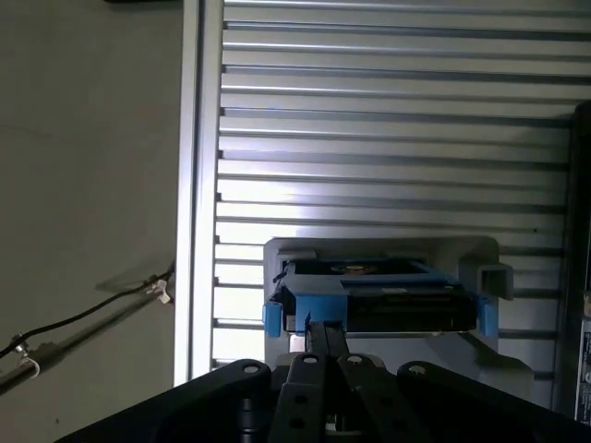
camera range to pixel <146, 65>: 43.7 inches
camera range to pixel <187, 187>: 13.4 inches
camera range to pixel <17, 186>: 43.3 inches
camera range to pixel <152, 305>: 44.3 inches
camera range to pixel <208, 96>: 13.4 inches
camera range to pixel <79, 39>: 44.0 inches
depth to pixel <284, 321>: 7.4 inches
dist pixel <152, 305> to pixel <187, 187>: 35.5 inches
